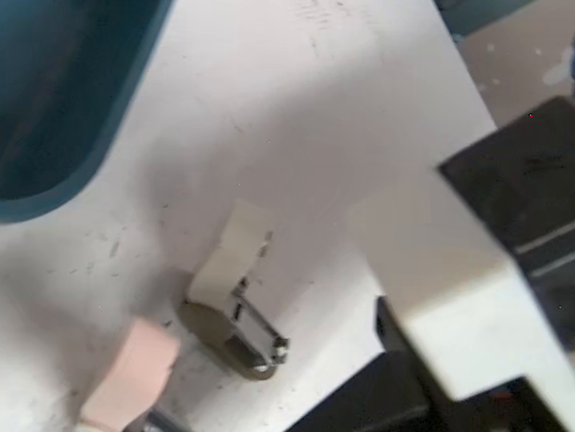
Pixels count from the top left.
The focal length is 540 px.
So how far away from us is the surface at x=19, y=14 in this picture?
22 cm.
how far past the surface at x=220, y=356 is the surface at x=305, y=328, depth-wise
6 cm.
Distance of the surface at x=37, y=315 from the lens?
20 cm.
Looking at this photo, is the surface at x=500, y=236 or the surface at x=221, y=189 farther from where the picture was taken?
The surface at x=221, y=189.
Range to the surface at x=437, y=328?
11 cm.
